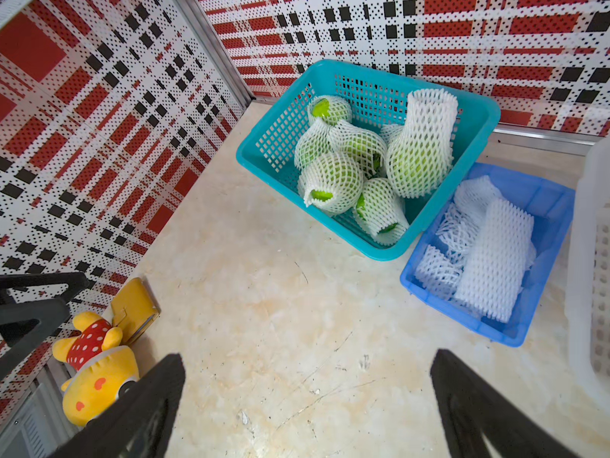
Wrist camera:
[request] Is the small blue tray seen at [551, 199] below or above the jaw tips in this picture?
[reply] The small blue tray seen at [551, 199] appears above the jaw tips in the picture.
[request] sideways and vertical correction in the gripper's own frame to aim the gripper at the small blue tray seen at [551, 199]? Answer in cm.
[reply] The gripper should go 30.9cm to the right and 2.8cm down.
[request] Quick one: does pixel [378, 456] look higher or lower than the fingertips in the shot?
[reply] In the shot, pixel [378, 456] appears lower than the fingertips.
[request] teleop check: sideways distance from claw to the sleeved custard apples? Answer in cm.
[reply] For the sleeved custard apples: 3.8cm to the right.
